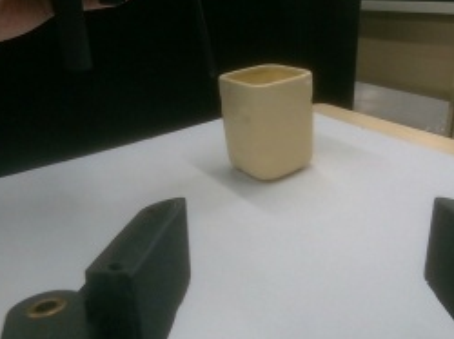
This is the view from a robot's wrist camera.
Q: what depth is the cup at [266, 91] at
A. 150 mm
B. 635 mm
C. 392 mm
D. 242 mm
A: C
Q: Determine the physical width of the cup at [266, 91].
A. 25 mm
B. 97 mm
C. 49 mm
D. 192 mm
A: B
